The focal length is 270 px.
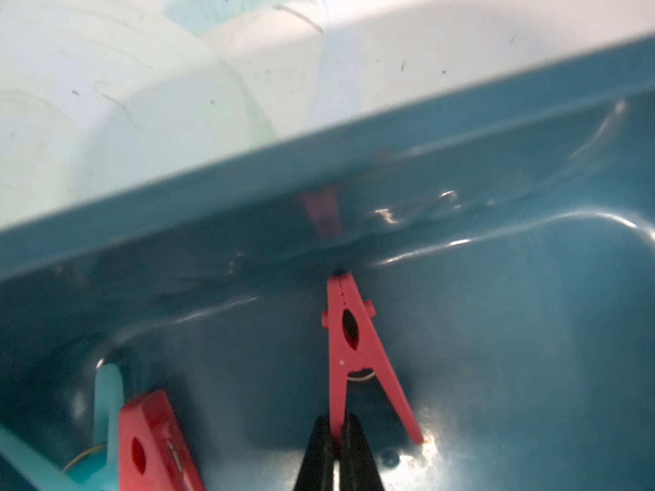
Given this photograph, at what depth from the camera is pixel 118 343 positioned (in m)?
0.101

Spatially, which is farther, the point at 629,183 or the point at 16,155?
the point at 16,155

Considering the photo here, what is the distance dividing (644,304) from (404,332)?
0.254ft

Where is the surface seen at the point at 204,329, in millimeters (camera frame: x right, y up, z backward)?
(-43, -28, -98)

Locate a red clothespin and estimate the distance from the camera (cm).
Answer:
(352,339), 8.7 cm

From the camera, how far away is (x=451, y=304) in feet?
0.297

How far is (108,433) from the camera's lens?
9.4 centimetres

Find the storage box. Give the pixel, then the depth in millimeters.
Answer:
(547, 322), 87 millimeters

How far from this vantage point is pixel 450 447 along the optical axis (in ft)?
0.294

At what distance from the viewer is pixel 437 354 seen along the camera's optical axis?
0.091m

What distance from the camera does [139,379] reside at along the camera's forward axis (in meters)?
0.100

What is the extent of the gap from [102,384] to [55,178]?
0.232ft

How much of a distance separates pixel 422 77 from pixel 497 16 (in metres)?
0.030

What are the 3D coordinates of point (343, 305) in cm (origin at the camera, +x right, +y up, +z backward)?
(0.5, -1.8, -8.5)

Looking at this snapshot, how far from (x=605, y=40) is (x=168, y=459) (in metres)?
0.192

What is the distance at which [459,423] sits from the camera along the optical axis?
0.090m

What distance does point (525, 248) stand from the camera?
0.088m
